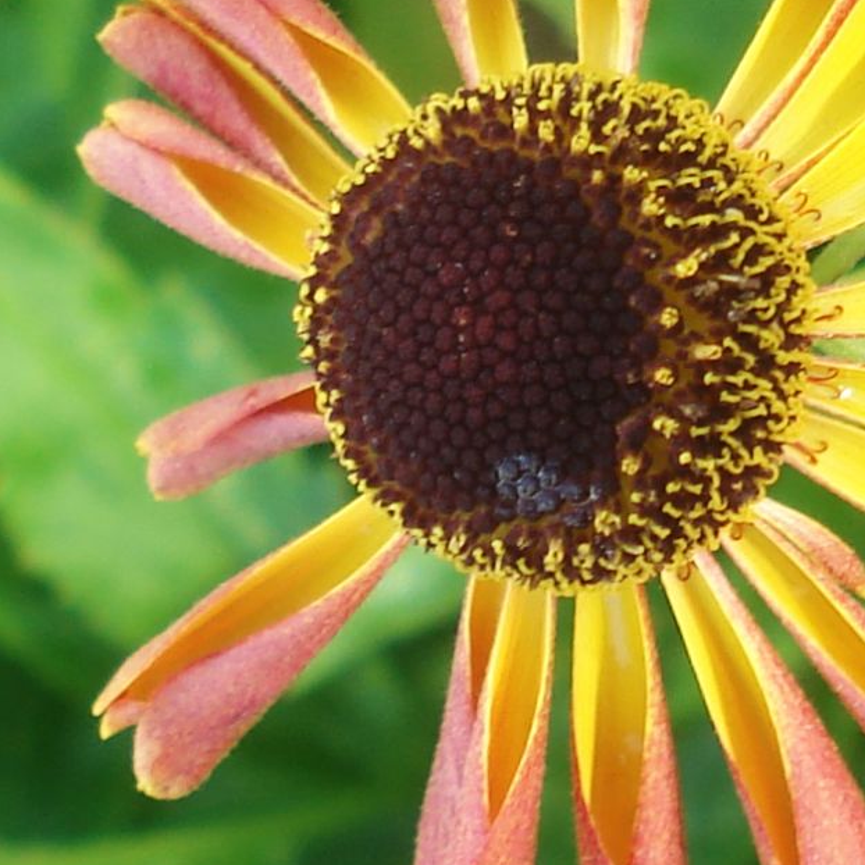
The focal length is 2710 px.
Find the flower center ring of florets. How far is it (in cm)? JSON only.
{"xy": [558, 326], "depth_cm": 10.6}
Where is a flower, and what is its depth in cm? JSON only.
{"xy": [671, 351], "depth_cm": 10.8}
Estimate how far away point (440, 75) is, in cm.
15.6
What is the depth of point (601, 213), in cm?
10.8
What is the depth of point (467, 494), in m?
0.110
